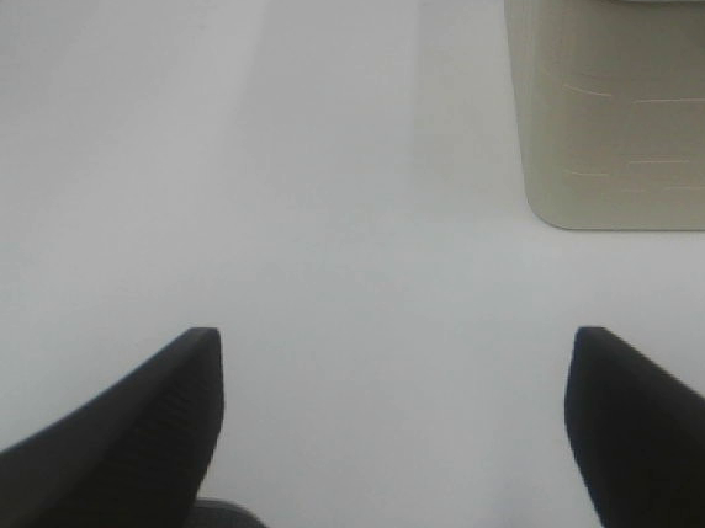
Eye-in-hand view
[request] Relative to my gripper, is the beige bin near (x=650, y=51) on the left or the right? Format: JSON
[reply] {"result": "right"}
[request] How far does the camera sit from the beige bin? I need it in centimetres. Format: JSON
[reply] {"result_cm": 31.2}
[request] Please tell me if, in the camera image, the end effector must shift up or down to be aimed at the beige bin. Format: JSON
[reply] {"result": "up"}
